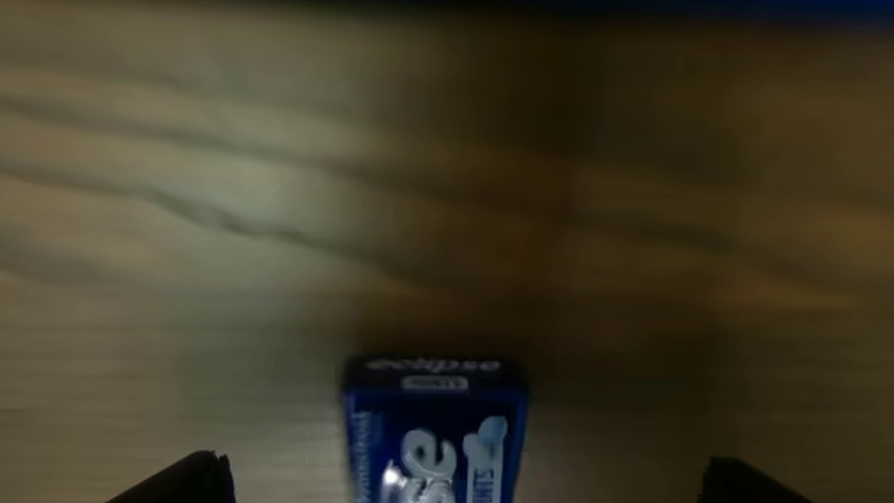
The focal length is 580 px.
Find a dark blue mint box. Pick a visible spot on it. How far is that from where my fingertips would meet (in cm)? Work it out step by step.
Where the fingertips would meet: pixel (475, 457), depth ≈ 9.9 cm
Dark blue mint box: pixel (434, 406), depth ≈ 12.9 cm
Ahead = object depth − fingertip depth = 12.9 − 9.9 = 3.0 cm
Right of the fingertips ≈ -0.9 cm
Down from the fingertips ≈ -0.2 cm
Distance = √(ahead² + right² + down²) = √(3.0² + (-0.9)² + (-0.2)²) = 3.1 cm
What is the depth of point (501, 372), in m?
0.143
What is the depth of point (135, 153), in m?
0.137
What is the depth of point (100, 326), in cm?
14.3
